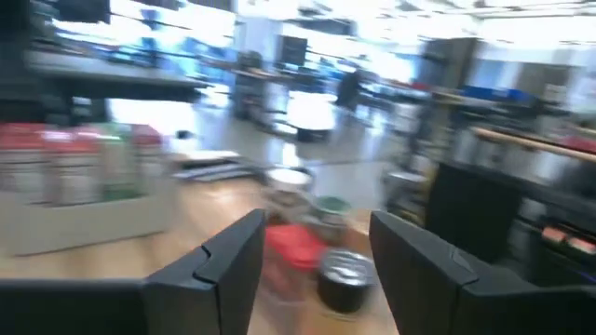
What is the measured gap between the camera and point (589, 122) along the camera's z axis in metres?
2.289

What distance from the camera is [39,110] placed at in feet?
1.345

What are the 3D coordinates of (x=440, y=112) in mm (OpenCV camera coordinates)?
(1318, -520, 2731)

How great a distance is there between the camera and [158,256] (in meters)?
0.364

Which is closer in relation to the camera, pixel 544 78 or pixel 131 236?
pixel 131 236

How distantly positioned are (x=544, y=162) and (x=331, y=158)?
6.621 ft

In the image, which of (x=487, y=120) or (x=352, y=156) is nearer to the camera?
(x=487, y=120)

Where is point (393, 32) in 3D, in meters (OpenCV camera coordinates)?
(1.362, -1.913, 4.190)

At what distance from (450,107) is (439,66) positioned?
0.433 meters

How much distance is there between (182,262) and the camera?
66 millimetres

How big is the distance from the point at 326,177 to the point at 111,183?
2.763m

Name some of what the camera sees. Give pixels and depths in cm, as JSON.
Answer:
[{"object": "jars", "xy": [345, 283], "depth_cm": 19.3}]

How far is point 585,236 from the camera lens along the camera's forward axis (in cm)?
170.6

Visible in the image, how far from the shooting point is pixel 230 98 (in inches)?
179.35

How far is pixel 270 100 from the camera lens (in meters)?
4.408

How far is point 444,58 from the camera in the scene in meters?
2.367

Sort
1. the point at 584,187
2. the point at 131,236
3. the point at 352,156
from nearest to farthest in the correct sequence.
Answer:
the point at 131,236, the point at 584,187, the point at 352,156

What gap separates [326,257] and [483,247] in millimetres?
2228
